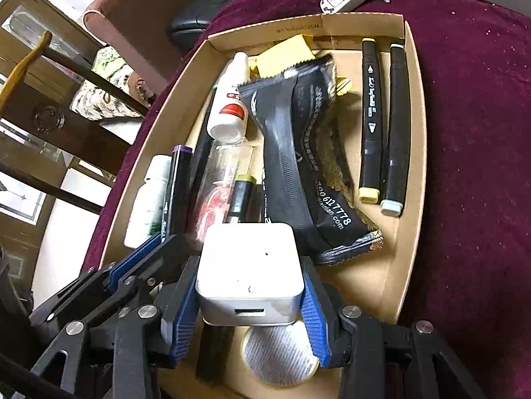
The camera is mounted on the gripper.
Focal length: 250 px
less depth (the white charger at (x=250, y=282) vs the white bottle at (x=227, y=122)): white charger
true width of the white charger at (x=250, y=282) (millimeters): 43
